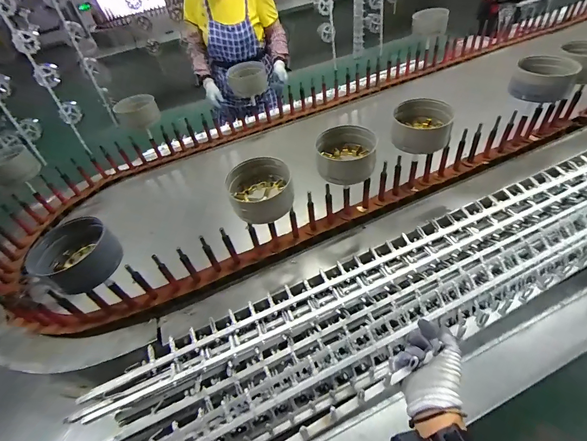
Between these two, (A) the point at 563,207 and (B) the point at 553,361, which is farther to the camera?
(A) the point at 563,207

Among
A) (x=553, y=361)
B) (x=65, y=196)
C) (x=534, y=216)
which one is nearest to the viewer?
(x=553, y=361)

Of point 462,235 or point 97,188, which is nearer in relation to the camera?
point 462,235

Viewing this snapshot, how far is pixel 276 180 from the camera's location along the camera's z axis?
70.7cm

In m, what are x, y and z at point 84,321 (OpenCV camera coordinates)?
(-0.481, 0.233, 0.716)

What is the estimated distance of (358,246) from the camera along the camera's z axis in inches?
33.11

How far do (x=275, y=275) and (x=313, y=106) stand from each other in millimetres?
856

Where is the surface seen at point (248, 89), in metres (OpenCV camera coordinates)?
(-0.166, -0.486, 1.155)

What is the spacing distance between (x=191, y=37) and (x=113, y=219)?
3.595 ft

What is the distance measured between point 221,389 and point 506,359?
2.166 ft

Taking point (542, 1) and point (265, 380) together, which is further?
point (542, 1)

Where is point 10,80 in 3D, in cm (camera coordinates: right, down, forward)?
(-167.4, -82.7, 184.1)

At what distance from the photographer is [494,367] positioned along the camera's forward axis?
0.73 m

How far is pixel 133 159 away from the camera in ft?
3.94

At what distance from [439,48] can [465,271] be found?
1157mm

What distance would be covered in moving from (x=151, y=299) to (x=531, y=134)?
118.3 cm

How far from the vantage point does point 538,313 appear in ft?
2.56

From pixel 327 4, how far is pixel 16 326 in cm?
264.9

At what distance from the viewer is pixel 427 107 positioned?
74.7 cm

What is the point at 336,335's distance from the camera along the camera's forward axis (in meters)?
0.70

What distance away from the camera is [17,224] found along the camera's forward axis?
965 millimetres

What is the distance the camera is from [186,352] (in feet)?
2.22

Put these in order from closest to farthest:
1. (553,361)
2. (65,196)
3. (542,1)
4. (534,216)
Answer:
1. (553,361)
2. (534,216)
3. (65,196)
4. (542,1)
